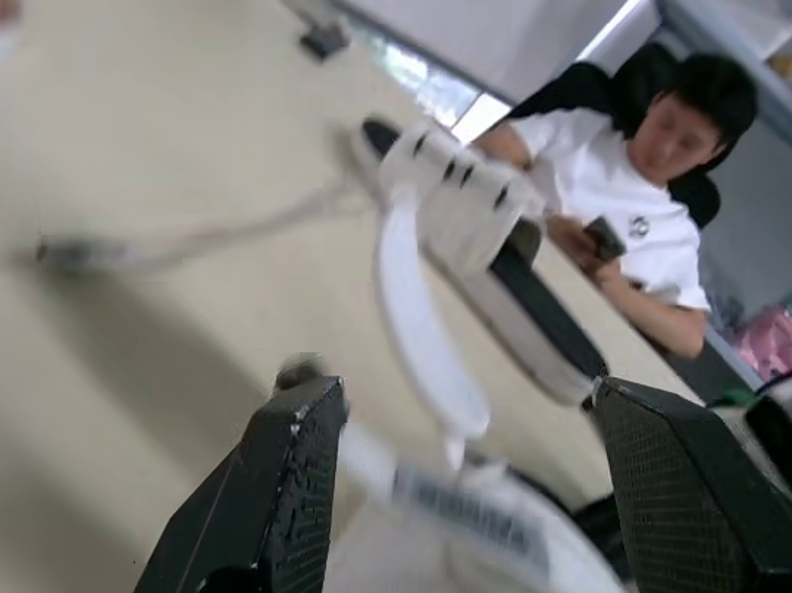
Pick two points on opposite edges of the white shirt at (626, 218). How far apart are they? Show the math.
Real size ≈ 55.2 cm
Edge pixels: (538, 115), (705, 311)
Apparent size = √((705 − 538)² + (311 − 115)²) = 257 px
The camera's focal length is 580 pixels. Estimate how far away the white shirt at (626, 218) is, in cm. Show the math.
Distance = focal length × real size ÷ apparent size = 580 × 55.2 ÷ 257 = 124.6 cm
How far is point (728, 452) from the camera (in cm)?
7.1
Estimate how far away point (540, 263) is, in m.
0.51
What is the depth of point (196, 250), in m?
0.24
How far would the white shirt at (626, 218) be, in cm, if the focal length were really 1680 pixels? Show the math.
Distance = focal length × real size ÷ apparent size = 1680 × 55.2 ÷ 257 = 360.8 cm
